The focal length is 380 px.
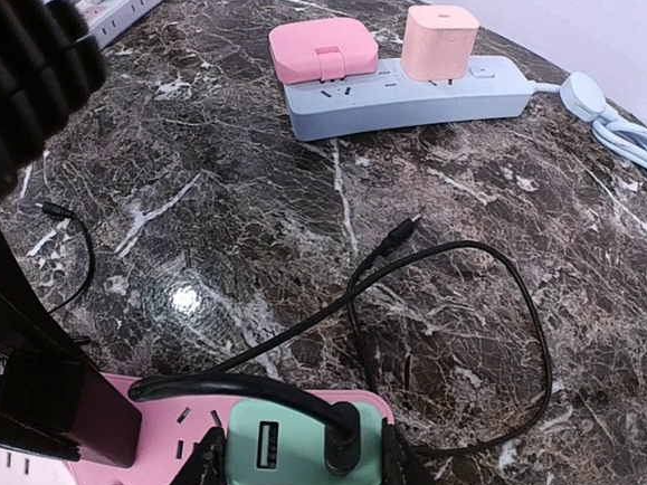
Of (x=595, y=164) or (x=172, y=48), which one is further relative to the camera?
(x=172, y=48)

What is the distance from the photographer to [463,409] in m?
0.165

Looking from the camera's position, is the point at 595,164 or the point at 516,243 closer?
the point at 516,243

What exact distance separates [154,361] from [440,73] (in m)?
0.237

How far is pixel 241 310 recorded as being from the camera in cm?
18.7

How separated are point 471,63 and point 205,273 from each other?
225 mm

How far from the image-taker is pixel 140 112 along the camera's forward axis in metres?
0.252

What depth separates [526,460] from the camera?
0.152 m

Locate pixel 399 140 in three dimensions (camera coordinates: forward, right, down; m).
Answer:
(0.238, 0.049, -0.066)

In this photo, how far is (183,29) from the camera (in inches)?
11.89

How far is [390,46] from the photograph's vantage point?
0.940 ft

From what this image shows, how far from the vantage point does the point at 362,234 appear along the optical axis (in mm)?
207

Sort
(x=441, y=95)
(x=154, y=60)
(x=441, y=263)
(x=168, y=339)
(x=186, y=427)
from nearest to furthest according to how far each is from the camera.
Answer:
(x=186, y=427) → (x=168, y=339) → (x=441, y=263) → (x=441, y=95) → (x=154, y=60)

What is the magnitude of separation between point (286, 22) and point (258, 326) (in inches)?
10.46

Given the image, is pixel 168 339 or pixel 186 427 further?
pixel 168 339

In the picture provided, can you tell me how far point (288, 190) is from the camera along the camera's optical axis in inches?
8.63

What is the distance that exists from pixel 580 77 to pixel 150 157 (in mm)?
318

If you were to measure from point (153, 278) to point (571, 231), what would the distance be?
25.3 cm

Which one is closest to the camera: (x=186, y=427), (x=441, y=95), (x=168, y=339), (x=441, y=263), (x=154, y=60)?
(x=186, y=427)

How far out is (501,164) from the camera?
23.2cm

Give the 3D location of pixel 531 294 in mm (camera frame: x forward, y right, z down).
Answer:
(192, 117, 28)

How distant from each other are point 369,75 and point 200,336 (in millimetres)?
184

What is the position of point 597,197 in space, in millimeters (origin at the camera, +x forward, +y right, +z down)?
(224, 195, -33)
